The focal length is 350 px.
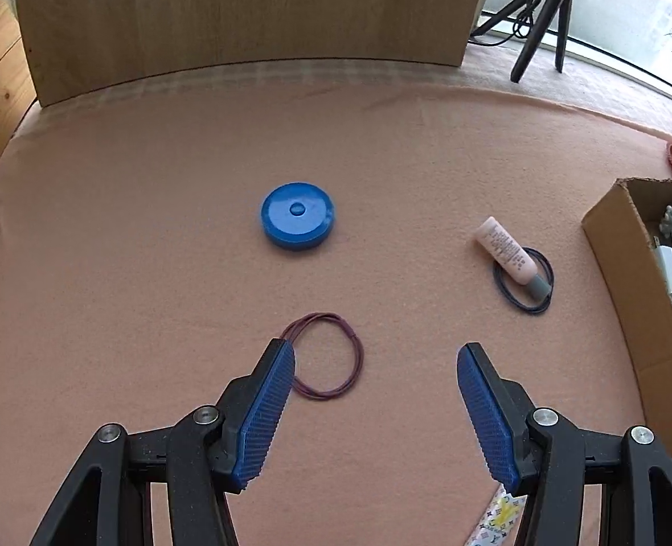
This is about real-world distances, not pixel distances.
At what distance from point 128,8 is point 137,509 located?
0.41 metres

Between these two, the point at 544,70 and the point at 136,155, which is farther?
the point at 544,70

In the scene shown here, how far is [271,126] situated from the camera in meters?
0.28

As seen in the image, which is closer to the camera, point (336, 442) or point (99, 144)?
point (336, 442)

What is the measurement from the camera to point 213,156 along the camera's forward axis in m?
0.26

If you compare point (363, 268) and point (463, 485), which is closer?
point (463, 485)

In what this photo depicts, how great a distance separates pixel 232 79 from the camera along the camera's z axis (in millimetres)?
312

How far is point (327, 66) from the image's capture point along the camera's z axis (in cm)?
33.0

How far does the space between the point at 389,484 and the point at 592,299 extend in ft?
0.70

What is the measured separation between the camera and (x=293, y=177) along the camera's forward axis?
0.851ft

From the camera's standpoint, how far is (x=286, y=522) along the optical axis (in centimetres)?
16.1

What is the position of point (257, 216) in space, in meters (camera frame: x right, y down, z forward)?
(-0.057, -0.040, 0.243)

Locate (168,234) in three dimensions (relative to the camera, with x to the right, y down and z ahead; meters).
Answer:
(-0.122, -0.026, 0.232)

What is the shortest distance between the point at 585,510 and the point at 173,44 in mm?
561

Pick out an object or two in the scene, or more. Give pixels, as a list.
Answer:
- maroon hair band [326, 356]

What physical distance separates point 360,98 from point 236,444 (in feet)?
1.03

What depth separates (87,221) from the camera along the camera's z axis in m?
0.23

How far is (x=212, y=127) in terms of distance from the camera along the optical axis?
0.28 meters
